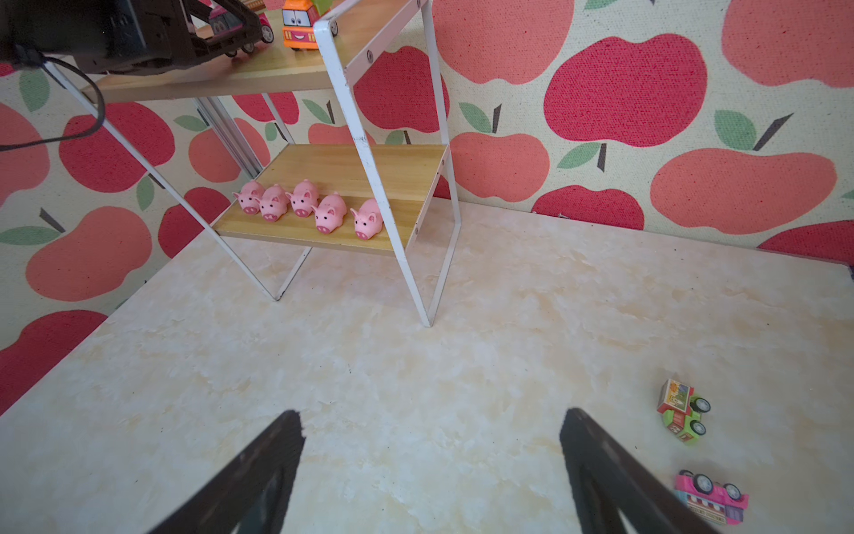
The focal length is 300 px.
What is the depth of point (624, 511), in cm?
6.6
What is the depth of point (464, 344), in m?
0.422
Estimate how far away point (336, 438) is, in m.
0.374
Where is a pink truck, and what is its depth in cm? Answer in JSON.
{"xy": [716, 501], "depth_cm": 26.6}
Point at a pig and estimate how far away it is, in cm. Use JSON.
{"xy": [369, 219], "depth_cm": 32.9}
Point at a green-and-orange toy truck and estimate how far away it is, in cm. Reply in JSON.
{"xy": [683, 406], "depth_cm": 31.1}
